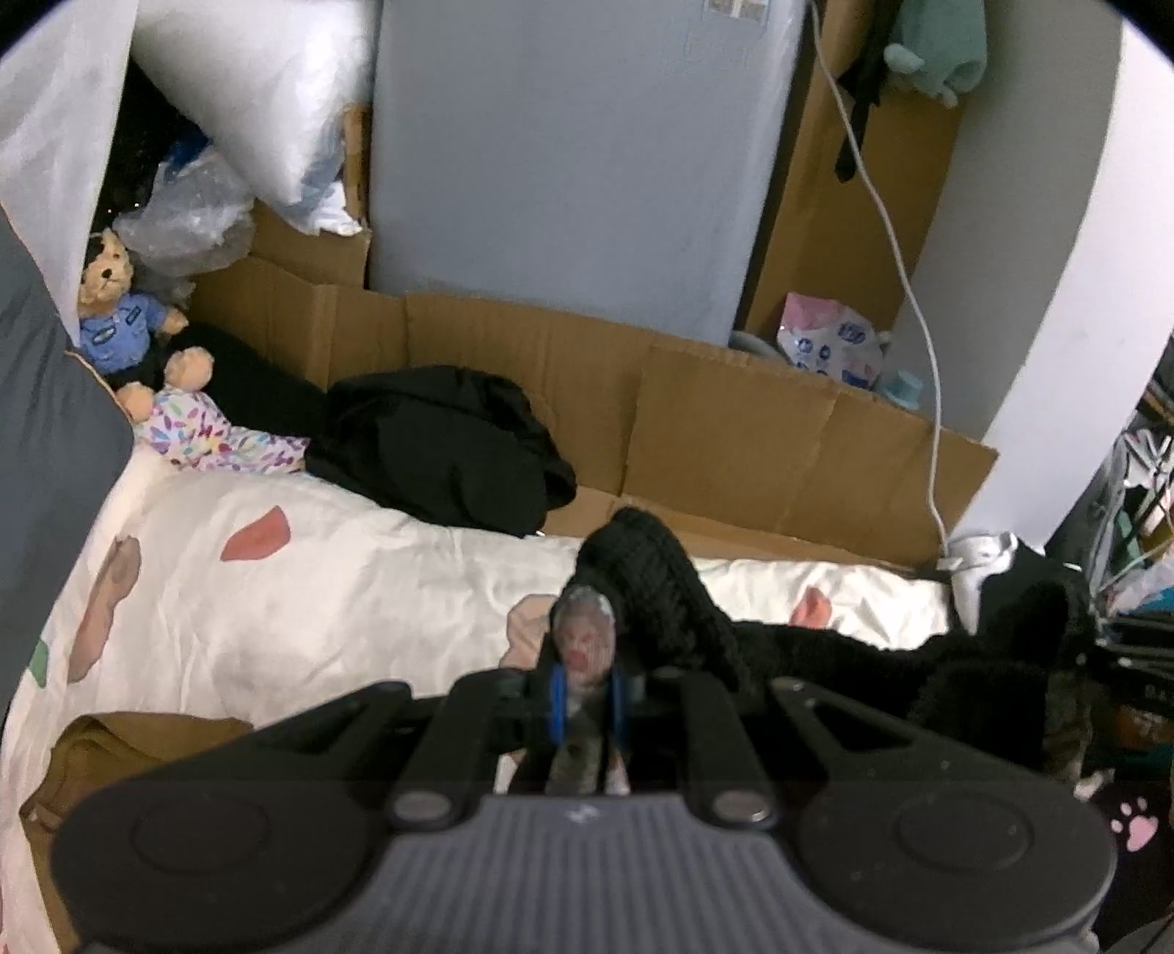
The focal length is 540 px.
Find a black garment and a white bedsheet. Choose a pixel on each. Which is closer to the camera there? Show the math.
Black garment: at (442, 445), depth: about 55.7 cm
White bedsheet: at (368, 594), depth: about 49.8 cm
Depths: 49.8 < 55.7
Closer to the camera: white bedsheet
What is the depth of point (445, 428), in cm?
56.3
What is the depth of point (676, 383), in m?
0.566
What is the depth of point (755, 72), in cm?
37.8
